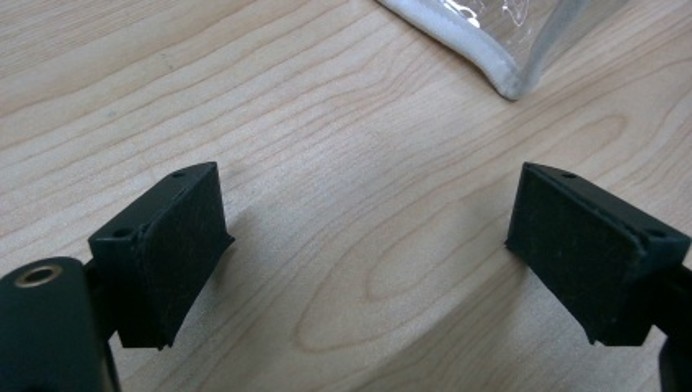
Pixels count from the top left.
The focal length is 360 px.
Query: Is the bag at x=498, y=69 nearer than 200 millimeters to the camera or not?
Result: Yes.
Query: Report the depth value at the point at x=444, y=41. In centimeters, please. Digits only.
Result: 13.1
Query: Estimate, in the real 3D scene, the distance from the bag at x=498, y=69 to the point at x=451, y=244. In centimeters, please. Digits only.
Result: 6.7
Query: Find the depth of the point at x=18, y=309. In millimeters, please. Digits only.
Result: 50
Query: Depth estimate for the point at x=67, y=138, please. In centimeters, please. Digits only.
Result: 11.5
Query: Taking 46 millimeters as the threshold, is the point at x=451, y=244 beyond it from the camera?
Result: Yes.
